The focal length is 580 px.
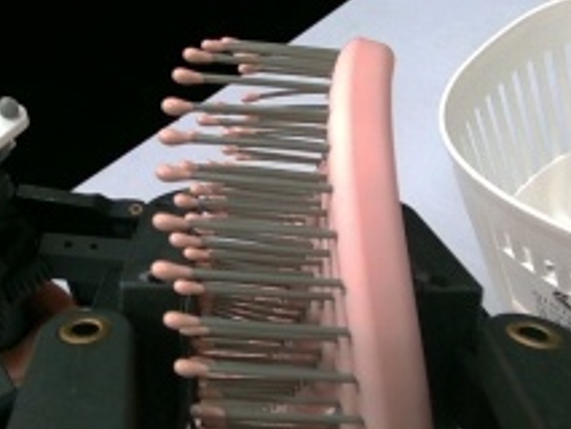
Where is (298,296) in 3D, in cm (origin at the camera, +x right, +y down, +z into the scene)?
(0.1, 1.1, 7.7)

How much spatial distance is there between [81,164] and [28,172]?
95 mm

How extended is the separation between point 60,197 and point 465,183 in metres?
0.15

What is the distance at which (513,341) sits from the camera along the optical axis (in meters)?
0.07

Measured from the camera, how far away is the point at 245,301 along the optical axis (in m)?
0.08

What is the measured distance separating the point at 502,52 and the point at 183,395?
0.651ft

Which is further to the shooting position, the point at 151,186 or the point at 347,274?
the point at 151,186

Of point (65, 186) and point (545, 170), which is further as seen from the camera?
point (65, 186)

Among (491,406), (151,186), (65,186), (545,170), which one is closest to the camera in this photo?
(491,406)

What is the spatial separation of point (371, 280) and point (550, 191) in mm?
228

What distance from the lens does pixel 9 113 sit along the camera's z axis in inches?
7.10

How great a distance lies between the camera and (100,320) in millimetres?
73

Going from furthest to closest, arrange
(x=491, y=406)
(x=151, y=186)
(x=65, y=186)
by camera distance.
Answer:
(x=65, y=186)
(x=151, y=186)
(x=491, y=406)

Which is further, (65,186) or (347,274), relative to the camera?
(65,186)

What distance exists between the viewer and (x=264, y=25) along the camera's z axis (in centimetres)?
110.6

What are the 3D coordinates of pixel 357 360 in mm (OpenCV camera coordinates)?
(8, 17, 71)

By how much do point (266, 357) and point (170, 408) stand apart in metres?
0.01

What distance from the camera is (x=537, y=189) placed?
0.27m

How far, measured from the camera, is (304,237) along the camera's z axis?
7.9cm

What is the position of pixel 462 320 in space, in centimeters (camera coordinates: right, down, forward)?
(2.3, 1.4, 8.0)

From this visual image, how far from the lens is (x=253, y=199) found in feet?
0.28

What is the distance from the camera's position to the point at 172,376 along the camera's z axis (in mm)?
79
